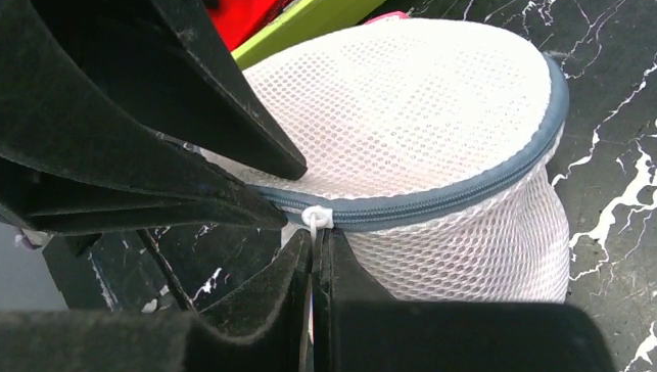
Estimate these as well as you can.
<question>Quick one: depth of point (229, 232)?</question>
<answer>16.0 inches</answer>
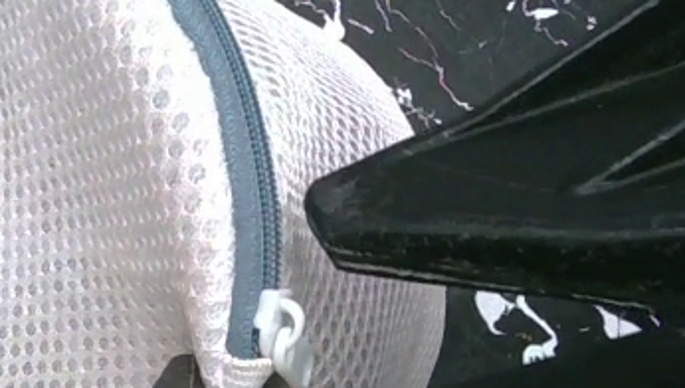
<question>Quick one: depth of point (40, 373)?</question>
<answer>6.6 inches</answer>
